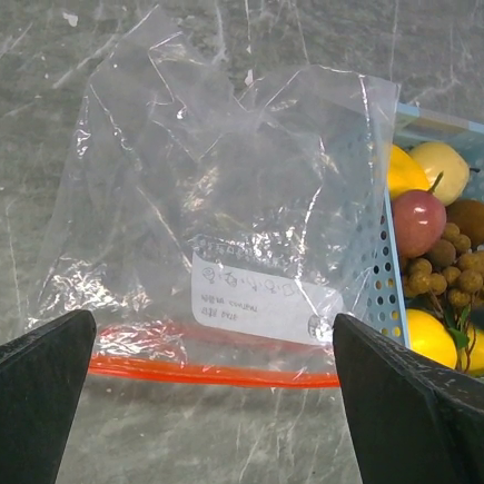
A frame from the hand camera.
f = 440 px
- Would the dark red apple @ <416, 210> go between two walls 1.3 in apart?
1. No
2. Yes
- 1
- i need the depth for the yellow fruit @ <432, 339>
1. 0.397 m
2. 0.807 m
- 1
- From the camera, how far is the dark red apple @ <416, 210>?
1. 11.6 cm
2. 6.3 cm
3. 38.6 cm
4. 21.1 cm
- 3
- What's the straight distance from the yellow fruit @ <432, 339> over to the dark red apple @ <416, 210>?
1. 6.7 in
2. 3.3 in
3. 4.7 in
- 3
